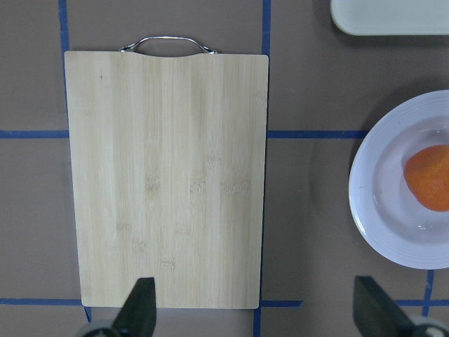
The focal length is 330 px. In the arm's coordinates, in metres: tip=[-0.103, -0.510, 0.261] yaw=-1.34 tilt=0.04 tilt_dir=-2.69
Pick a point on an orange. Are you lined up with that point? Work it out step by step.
Orange: pixel (426, 170)
Where the gripper would land: (235, 184)
Offset right in the picture ≈ 0.223 m
Offset up in the picture ≈ 0.017 m
Picture right, in the arm's axes = (cos(yaw), sin(yaw)) = (cos(-1.34), sin(-1.34)) = (0.229, -0.973)
Picture up, in the arm's axes = (-sin(yaw), cos(yaw)) = (0.973, 0.229)
Move = offset right × picture right + offset up × picture up = 0.223 × (0.229, -0.973) + 0.017 × (0.973, 0.229) = (0.068, -0.213) m
Target = tip + move = (-0.103, -0.510) + (0.068, -0.213) = (-0.035, -0.723) m
Length of the move = √(0.068² + (-0.213)²) = 0.224 m
Lined up (within 0.02 m)? 0.224 ≥ 0.02, so no
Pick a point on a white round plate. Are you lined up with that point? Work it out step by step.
White round plate: pixel (409, 233)
Where the gripper would land: (235, 184)
Offset right in the picture ≈ 0.222 m
Offset up in the picture ≈ -0.069 m
Picture right, in the arm's axes = (cos(yaw), sin(yaw)) = (cos(-1.34), sin(-1.34)) = (0.229, -0.973)
Picture up, in the arm's axes = (-sin(yaw), cos(yaw)) = (0.973, 0.229)
Move = offset right × picture right + offset up × picture up = 0.222 × (0.229, -0.973) + (-0.069) × (0.973, 0.229) = (-0.016, -0.232) m
Target = tip + move = (-0.103, -0.510) + (-0.016, -0.232) = (-0.119, -0.742) m
Length of the move = √((-0.016)² + (-0.232)²) = 0.233 m
Lined up (within 0.02 m)? 0.233 ≥ 0.02, so no
